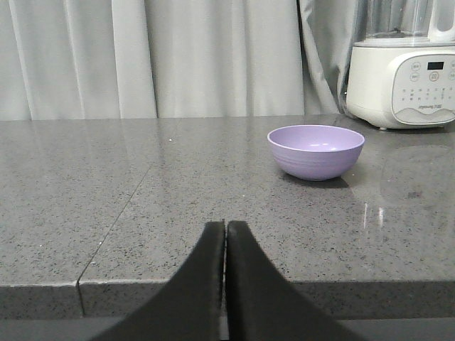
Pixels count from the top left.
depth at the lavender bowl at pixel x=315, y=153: 45 centimeters.
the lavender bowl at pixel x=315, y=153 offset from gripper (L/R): Right 11 centimeters.
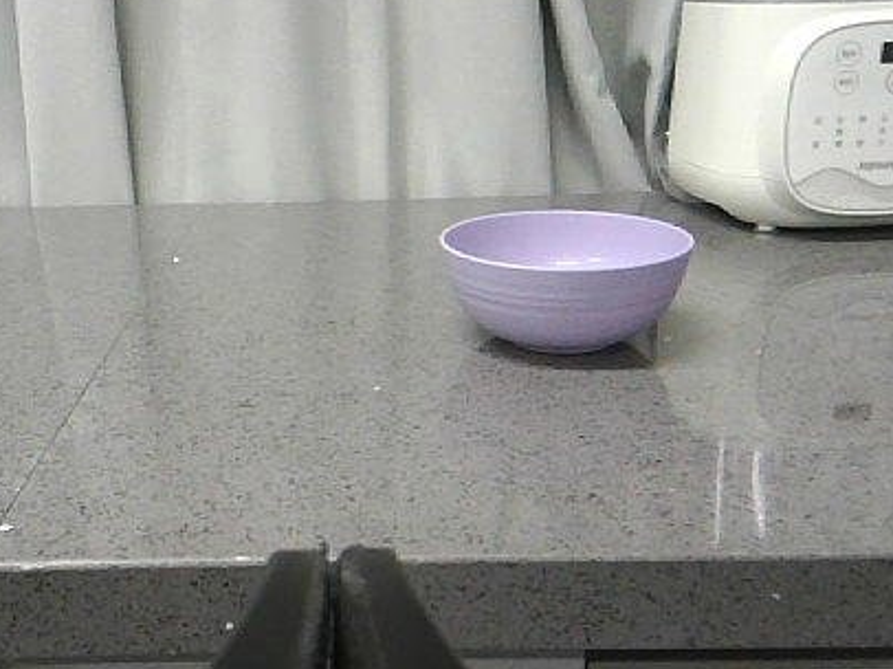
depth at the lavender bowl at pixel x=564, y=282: 54 centimeters.
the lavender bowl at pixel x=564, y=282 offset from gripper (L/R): Right 12 centimeters.
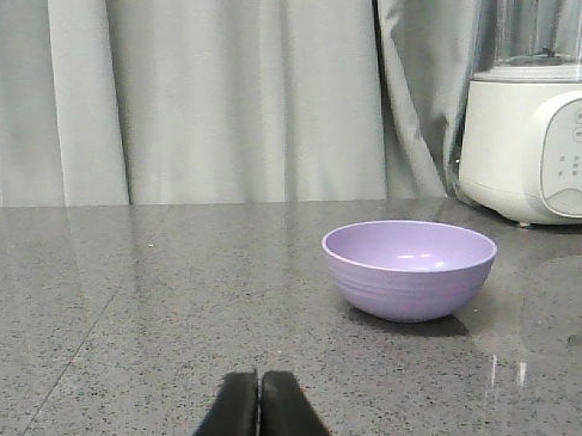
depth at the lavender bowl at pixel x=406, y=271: 42 centimeters.
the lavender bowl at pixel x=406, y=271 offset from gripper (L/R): Right 10 centimeters.
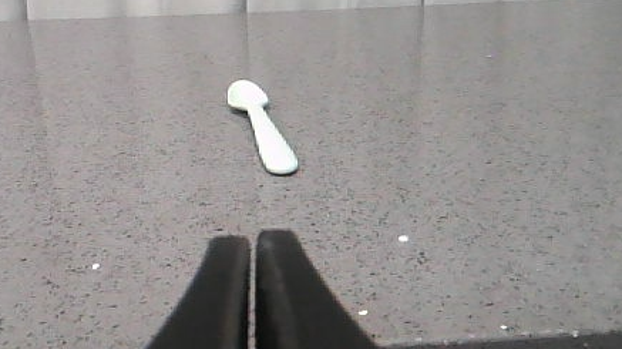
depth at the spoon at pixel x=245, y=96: 57 centimeters.
